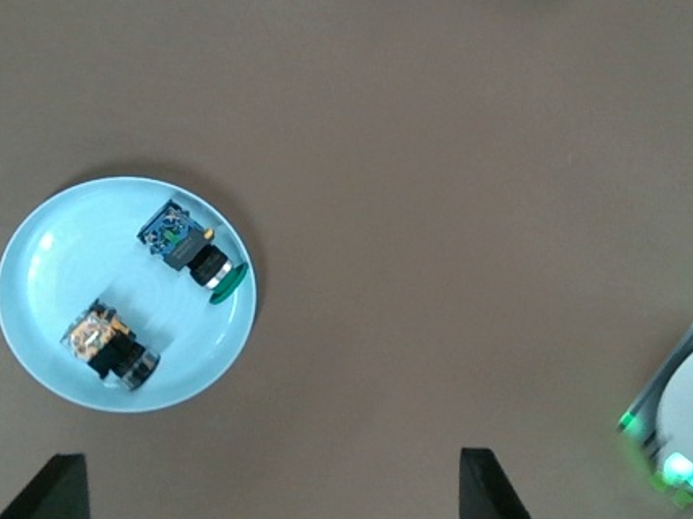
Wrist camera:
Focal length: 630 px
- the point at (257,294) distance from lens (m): 0.50
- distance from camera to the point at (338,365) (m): 0.53
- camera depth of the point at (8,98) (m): 0.41
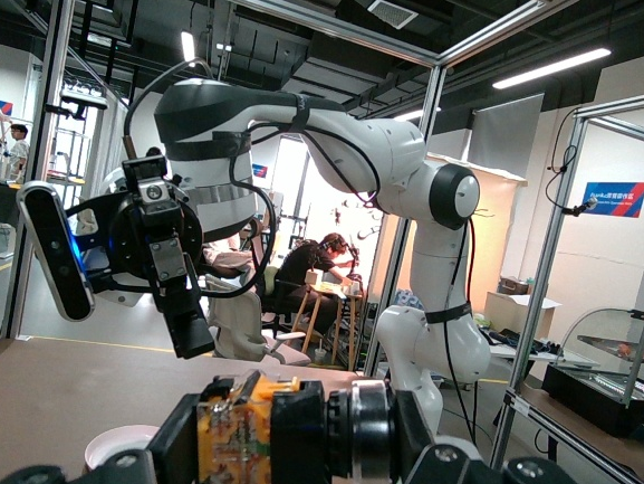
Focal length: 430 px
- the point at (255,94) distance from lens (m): 0.51
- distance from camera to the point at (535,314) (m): 1.71
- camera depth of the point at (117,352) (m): 1.29
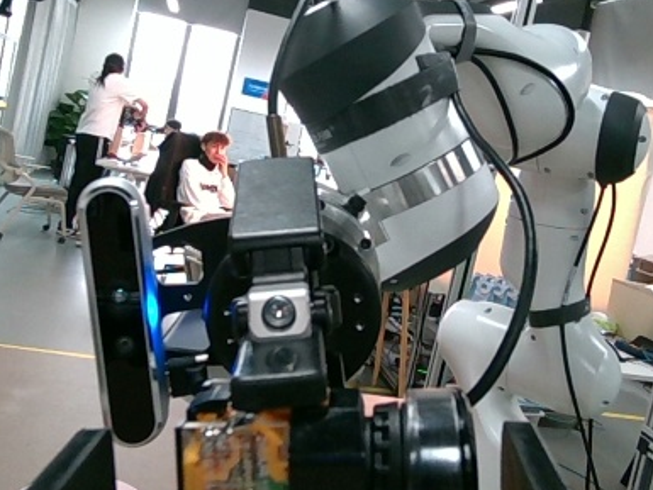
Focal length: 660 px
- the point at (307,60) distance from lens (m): 0.35
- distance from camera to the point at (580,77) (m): 0.60
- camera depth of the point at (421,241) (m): 0.37
